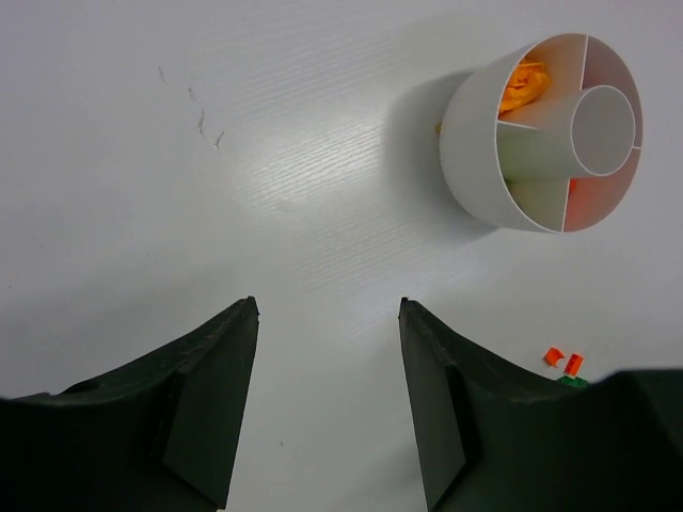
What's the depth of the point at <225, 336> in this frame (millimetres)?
111 mm
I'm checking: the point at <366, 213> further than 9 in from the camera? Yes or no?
yes
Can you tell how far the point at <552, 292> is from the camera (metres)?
0.448 m
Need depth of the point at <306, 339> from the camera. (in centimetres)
35.8 cm
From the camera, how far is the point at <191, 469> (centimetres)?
8.7 cm
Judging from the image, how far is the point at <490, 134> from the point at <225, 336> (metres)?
0.248 m
